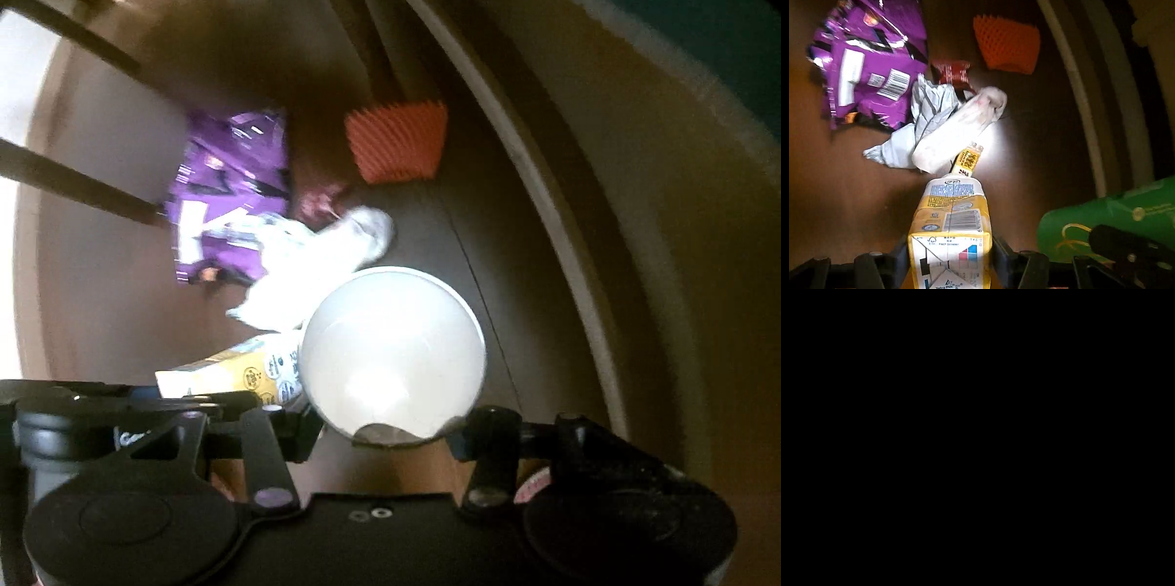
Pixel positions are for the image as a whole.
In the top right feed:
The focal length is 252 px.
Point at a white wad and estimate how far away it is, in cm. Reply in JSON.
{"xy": [961, 126], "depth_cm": 27.9}
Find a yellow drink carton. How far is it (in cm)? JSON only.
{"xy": [951, 226], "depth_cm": 12.4}
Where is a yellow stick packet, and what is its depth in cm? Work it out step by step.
Location: (967, 161)
Edge pixels: (956, 156), (976, 164)
Apparent size = √((976 - 956)² + (164 - 156)²) = 22 px
True size ≈ 2.7 cm
Depth = focal length · true size / apparent size = 252 · 2.7 / 22 = 30.9 cm
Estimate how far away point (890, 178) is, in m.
0.318
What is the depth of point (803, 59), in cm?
28.0
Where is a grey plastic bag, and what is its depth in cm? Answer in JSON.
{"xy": [920, 119], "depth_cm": 28.0}
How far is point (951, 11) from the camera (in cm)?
29.0
